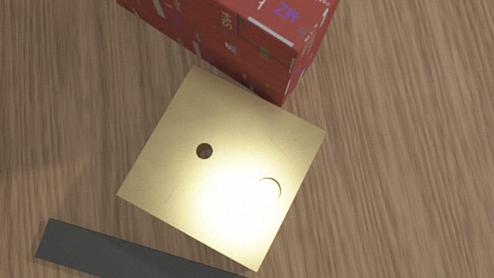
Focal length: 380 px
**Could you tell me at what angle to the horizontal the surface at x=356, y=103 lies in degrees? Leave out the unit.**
0

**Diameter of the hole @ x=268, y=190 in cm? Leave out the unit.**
1.7

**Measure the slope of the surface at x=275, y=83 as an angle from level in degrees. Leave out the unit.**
90

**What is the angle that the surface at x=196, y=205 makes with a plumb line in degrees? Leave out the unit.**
90

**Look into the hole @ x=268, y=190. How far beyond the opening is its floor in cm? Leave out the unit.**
1.3

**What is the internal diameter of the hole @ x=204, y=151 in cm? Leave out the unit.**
1.1

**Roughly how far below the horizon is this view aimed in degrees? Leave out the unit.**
79

